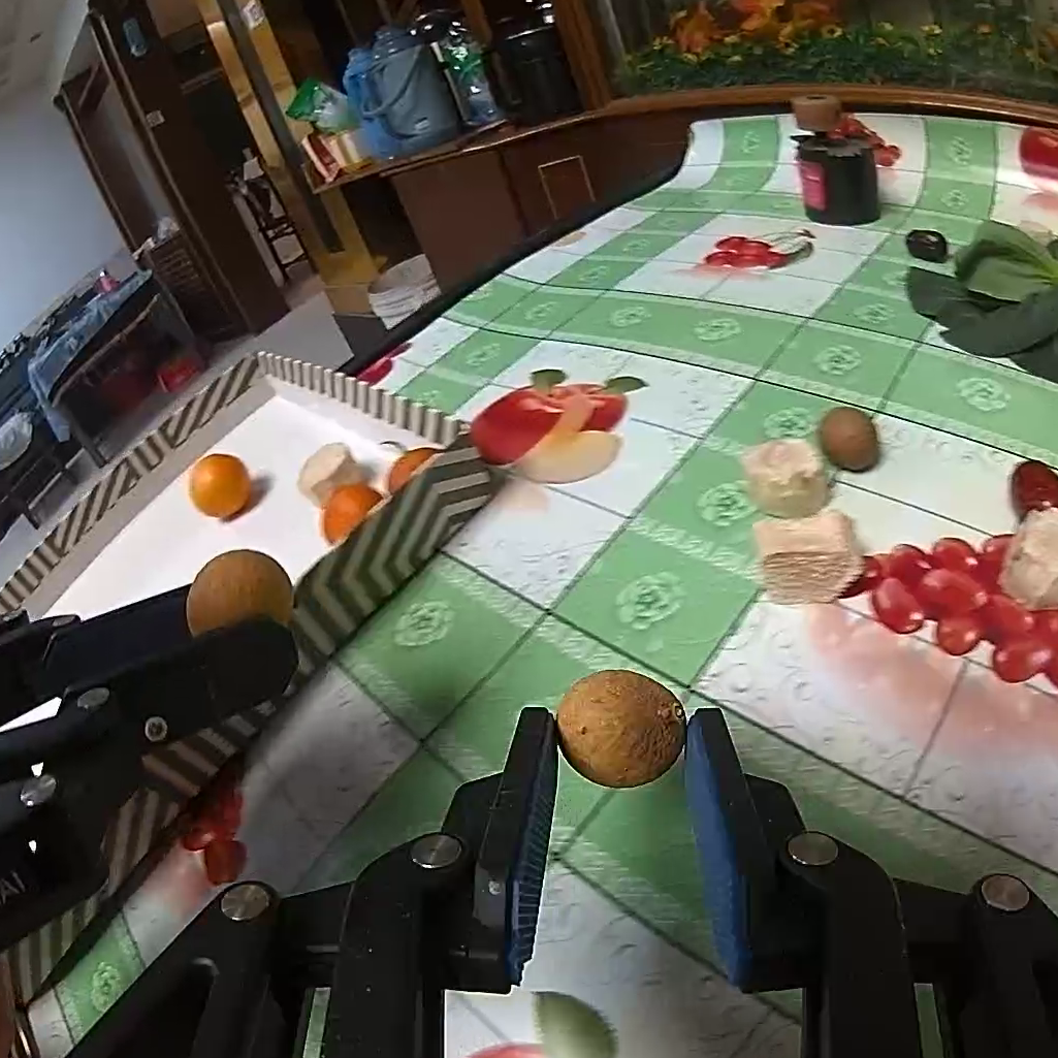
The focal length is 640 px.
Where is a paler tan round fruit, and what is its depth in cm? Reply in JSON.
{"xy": [617, 717], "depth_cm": 11.7}
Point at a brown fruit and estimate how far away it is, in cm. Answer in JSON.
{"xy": [847, 434], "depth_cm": 21.0}
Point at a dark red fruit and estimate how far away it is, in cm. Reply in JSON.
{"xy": [1036, 484], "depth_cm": 17.4}
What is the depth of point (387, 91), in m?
1.156
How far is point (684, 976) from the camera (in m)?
0.128
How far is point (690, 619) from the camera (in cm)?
19.8
